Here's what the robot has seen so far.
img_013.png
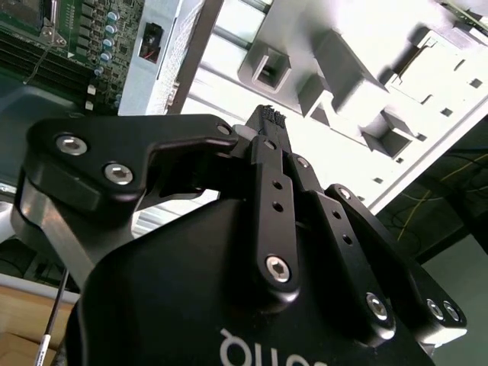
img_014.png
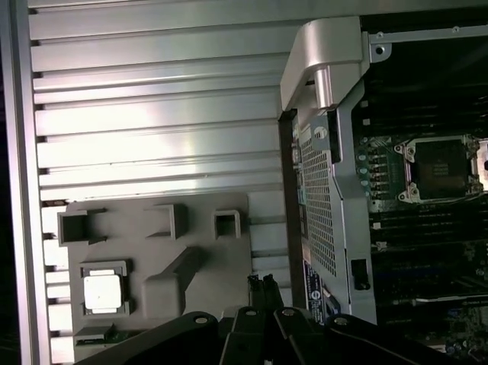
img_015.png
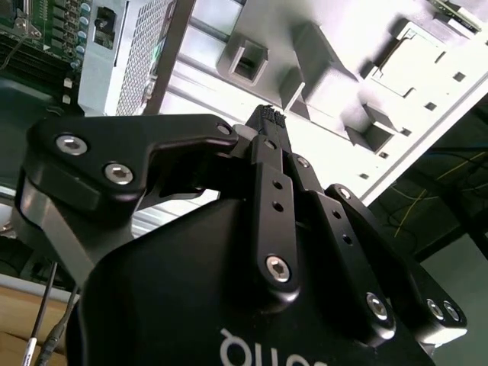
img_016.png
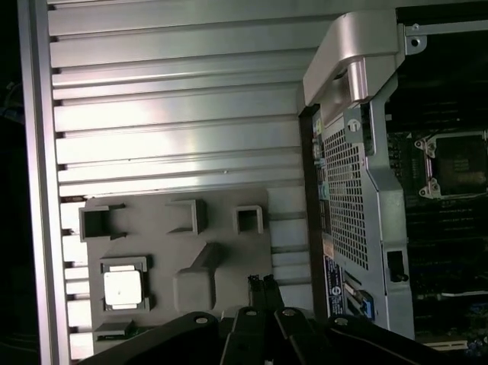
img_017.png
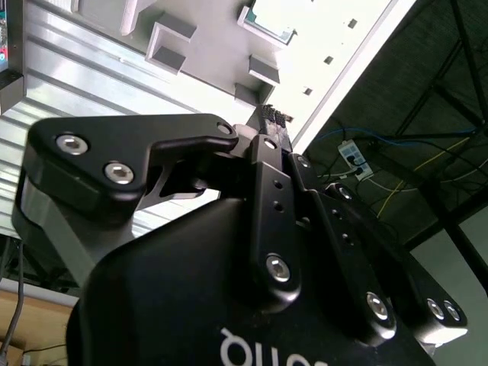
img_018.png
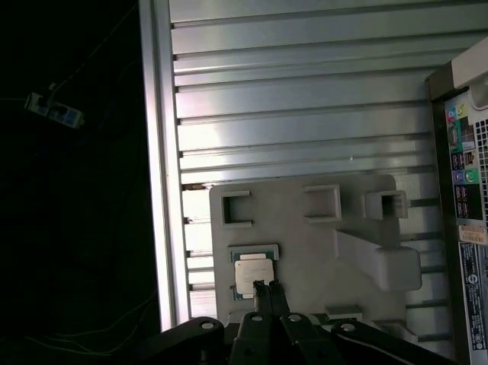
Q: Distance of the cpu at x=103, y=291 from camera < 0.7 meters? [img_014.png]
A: Yes
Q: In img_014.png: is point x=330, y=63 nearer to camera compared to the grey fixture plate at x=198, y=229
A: Yes
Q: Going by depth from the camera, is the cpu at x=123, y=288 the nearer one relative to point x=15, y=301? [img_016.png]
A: Yes
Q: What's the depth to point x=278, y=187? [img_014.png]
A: I'd say 0.362 meters.
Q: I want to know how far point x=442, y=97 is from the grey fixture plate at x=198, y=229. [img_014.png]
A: They're about 0.321 meters apart.
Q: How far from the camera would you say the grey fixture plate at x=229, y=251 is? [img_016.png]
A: It's 0.358 meters away.
